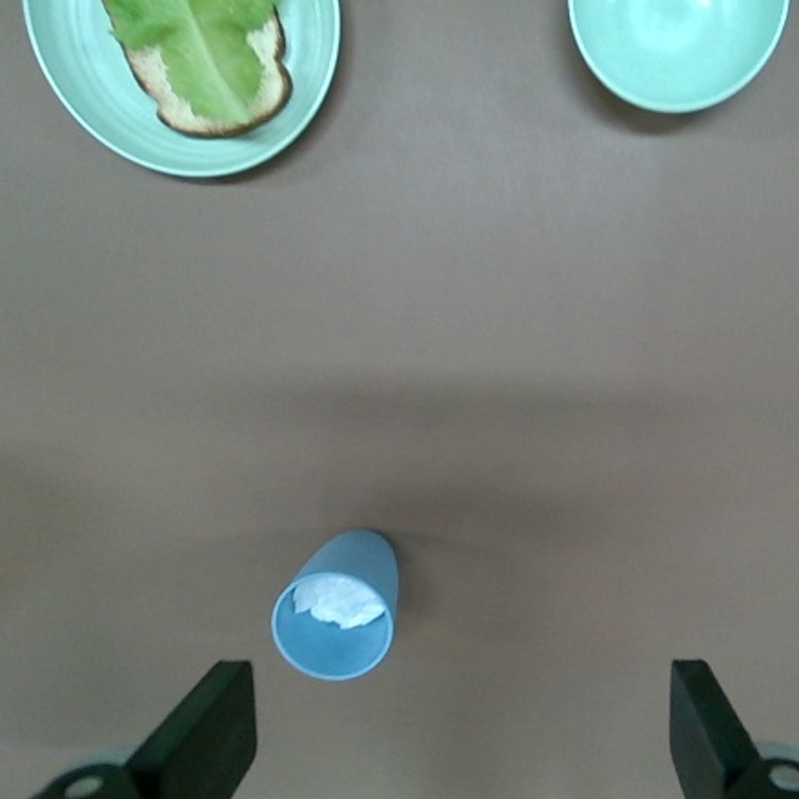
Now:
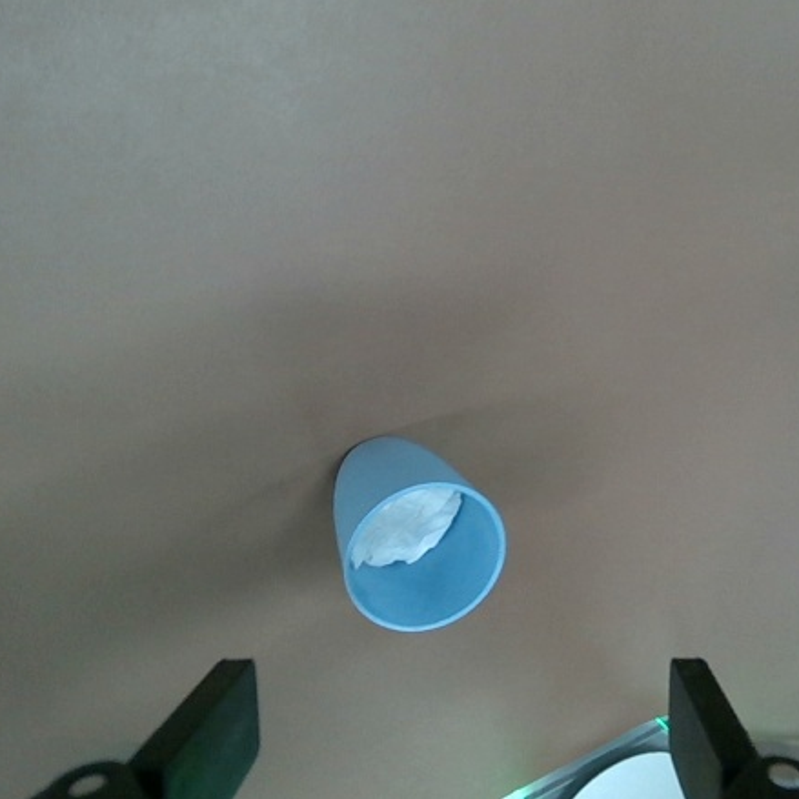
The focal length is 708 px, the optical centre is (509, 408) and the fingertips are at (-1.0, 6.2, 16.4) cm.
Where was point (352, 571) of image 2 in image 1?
[288, 610]
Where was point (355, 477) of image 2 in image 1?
[327, 551]
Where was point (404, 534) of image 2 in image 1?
[345, 605]
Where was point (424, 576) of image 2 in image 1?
[342, 641]
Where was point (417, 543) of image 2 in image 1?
[352, 616]
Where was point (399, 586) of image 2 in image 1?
[320, 639]
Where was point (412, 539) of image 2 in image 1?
[349, 612]
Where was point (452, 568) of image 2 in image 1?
[360, 645]
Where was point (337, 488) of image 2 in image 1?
[319, 551]
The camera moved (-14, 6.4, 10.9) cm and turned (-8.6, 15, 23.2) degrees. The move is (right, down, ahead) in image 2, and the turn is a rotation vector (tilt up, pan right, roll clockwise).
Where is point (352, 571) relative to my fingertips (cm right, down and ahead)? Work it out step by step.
In image 1: (288, 610)
Lens distortion: small
With the camera's turn undone = (288, 610) rotated by (8.6, -15, -23.2) degrees = (169, 629)
Parallax in x = 169 - 352 = -183 px
Pixels from centre = 169 - 509 = -340 px
Depth = (focal length * move right - pixels from centre * move ahead) / parallax = (708 * (-14) - (-340) * 10.9) / (-183) = (-9912 - (-3706)) / (-183) = -6206 / (-183) = 33.9 cm
Right of the camera = (x - centre x) * depth / focal length = (352 - 509) * 33.9 / 708 = -7.5 cm
Down from the camera = (y - centre y) * depth / focal length = (571 - 408) * 33.9 / 708 = 7.8 cm
From the fingertips = (right, down, depth) - fingertips = (-7.5, 7.8, 33.9) - (-1.0, 6.2, 16.4) = (-6.5, 1.6, 17.5) cm
Would closing now pinch that exact spot? no
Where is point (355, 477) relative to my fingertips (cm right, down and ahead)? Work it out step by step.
In image 1: (327, 551)
Lens distortion: small
With the camera's turn undone = (327, 551) rotated by (8.6, -15, -23.2) degrees = (182, 556)
Parallax in x = 182 - 355 = -173 px
Pixels from centre = 182 - 509 = -327 px
Depth = (focal length * move right - pixels from centre * move ahead) / parallax = (708 * (-14) - (-327) * 10.9) / (-173) = (-9912 - (-3564.3)) / (-173) = -6347.7 / (-173) = 36.7 cm
Right of the camera = (x - centre x) * depth / focal length = (355 - 509) * 36.7 / 708 = -8.0 cm
Down from the camera = (y - centre y) * depth / focal length = (477 - 408) * 36.7 / 708 = 3.6 cm
From the fingertips = (right, down, depth) - fingertips = (-8.0, 3.6, 36.7) - (-1.0, 6.2, 16.4) = (-7.0, -2.6, 20.3) cm
Would closing now pinch that exact spot? no
